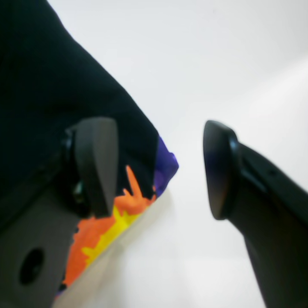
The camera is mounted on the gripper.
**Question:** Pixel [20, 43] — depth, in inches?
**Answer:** 6.4 in

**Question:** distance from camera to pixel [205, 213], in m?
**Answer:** 0.231 m

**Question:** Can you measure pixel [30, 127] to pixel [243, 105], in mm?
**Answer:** 226 mm

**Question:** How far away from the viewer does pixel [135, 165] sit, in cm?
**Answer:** 18.3 cm

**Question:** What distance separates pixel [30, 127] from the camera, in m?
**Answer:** 0.169 m

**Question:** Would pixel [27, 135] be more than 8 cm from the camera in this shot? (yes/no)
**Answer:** Yes

